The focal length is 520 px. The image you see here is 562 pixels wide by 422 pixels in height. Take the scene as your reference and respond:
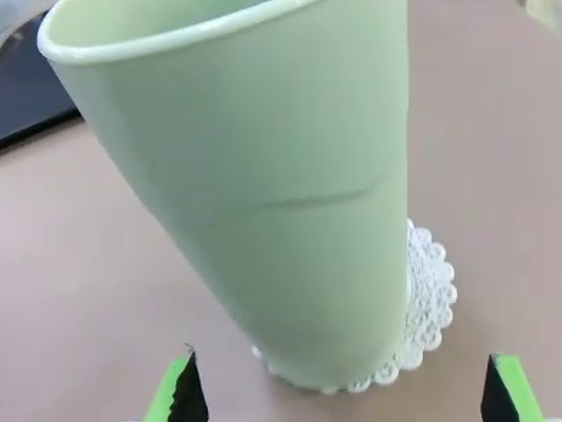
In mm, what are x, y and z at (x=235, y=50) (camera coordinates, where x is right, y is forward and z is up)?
(-8, 82, 26)

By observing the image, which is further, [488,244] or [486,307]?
[488,244]

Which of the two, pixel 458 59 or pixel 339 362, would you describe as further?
pixel 458 59

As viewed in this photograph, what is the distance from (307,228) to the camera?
12.0cm

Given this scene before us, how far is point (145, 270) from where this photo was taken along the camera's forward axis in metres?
0.268

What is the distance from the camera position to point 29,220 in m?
0.329

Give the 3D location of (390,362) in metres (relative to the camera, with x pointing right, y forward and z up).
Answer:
(0.043, 0.198, -0.060)

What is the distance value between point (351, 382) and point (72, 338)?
0.482 feet

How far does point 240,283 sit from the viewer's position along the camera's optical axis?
139 millimetres

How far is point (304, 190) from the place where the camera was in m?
0.111

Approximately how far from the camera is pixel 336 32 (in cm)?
8.7

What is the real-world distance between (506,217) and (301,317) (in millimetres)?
132

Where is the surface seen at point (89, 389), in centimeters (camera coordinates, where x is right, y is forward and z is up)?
(-9.2, 22.5, -8.3)

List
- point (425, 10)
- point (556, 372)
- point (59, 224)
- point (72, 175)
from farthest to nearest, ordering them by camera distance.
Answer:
point (425, 10), point (72, 175), point (59, 224), point (556, 372)

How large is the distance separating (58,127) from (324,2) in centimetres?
38.3

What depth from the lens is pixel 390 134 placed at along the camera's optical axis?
0.384 feet

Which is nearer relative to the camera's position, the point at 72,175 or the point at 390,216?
the point at 390,216

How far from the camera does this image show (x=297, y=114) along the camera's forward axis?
0.095m

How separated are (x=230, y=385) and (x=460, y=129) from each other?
187 mm

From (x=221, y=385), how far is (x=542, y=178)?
0.186 metres

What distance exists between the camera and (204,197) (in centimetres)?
11.1

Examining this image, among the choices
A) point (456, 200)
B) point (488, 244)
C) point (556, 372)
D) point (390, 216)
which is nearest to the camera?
point (390, 216)

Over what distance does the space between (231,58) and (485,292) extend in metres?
0.168
